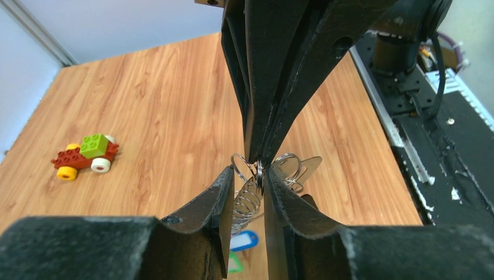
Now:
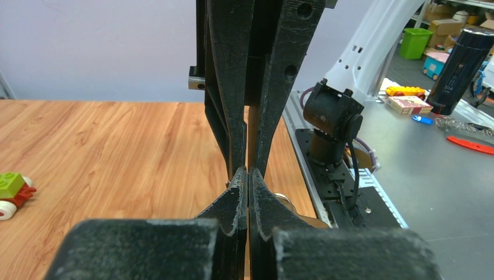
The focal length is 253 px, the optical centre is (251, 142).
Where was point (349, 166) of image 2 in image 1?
[425, 70]
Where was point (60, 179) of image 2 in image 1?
[134, 133]
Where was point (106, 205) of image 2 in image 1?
[176, 150]
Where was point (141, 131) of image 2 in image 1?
[189, 73]
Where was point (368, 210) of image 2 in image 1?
[450, 121]
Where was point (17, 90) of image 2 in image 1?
[76, 55]
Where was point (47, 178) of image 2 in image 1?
[124, 133]
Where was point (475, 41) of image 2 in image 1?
out of view
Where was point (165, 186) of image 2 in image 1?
[224, 125]
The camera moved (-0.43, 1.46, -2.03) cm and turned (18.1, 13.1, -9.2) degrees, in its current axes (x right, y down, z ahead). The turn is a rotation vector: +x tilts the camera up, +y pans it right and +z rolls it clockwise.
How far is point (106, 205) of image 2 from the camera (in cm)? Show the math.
Match in image 1: (176, 150)
Lens distortion: small
Without the rotation = (176, 150) rotated by (-18.1, -13.1, 9.2) degrees = (93, 219)
Shift in y = 219 - 205 = 14 px
Pixels from centre = 219 - 142 = 77 px
Depth = (focal length · move down - pixels from centre · move ahead) / shift = (253 · 1.46 - 77 · (-2.03)) / 14 = (369.38 - (-156.31)) / 14 = 525.69 / 14 = 37.5 cm
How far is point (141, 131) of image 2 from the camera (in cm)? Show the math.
Match in image 1: (189, 73)
Lens distortion: small
Without the rotation = (189, 73) rotated by (-18.1, -13.1, 9.2) degrees = (133, 138)
Shift in x = 133 - 141 = -8 px, too small to triangulate
Depth by eye ≈ 53.6 cm
